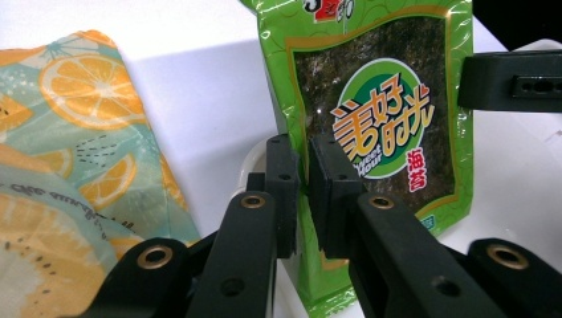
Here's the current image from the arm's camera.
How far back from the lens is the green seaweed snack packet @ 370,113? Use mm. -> around 106 millimetres
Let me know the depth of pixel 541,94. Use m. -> around 0.122 metres
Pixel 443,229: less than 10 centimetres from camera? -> nope
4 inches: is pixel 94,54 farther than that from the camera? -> yep
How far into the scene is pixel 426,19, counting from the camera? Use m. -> around 0.107 metres
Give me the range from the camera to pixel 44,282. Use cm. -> around 7.3 centimetres
